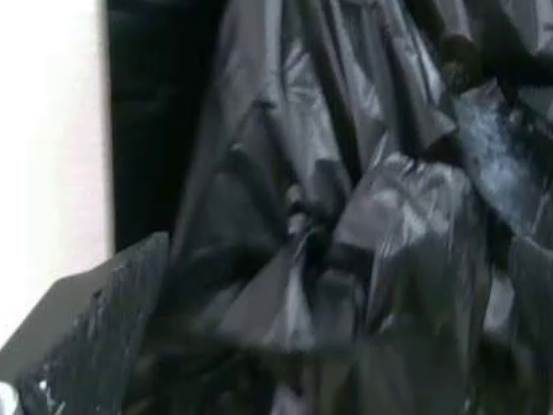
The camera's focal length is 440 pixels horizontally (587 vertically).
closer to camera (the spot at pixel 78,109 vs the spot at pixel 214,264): The spot at pixel 214,264
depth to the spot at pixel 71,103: 25.9 centimetres
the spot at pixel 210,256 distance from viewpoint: 20.6 centimetres
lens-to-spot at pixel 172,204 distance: 22.3 centimetres
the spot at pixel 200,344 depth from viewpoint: 20.8 centimetres
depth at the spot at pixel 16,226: 25.5 centimetres
